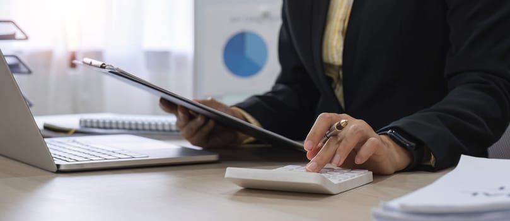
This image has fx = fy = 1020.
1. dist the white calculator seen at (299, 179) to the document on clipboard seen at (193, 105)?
0.27 m
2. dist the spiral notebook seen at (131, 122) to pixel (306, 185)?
0.66 m
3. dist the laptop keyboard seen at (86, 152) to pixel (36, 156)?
0.09 m
